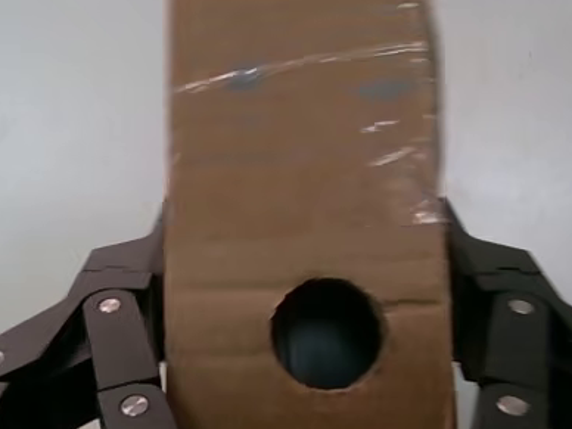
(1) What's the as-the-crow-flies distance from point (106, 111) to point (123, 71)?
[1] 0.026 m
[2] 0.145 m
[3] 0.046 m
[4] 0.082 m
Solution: [1] 0.026 m
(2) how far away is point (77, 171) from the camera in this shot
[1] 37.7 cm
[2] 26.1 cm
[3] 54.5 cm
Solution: [1] 37.7 cm
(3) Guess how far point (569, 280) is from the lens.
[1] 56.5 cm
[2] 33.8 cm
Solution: [2] 33.8 cm
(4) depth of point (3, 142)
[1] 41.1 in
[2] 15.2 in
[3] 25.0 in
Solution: [2] 15.2 in
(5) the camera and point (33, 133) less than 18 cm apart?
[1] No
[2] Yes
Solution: [1] No
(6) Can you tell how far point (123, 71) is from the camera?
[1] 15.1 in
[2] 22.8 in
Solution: [1] 15.1 in
